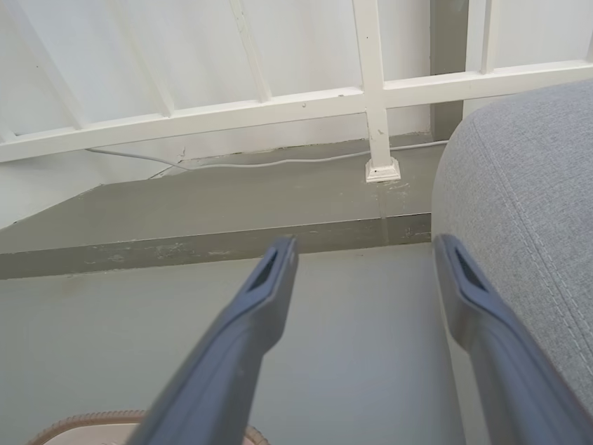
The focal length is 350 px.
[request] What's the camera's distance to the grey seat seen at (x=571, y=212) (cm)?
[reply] 18.1 centimeters
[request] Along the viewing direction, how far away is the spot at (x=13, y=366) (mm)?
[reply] 663 millimeters
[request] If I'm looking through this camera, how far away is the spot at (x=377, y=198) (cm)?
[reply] 64.4 centimeters
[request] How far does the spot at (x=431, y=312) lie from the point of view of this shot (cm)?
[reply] 51.0 centimeters
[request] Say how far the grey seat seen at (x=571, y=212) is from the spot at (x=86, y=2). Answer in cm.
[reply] 99.5 centimeters
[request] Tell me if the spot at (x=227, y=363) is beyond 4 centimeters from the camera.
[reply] yes
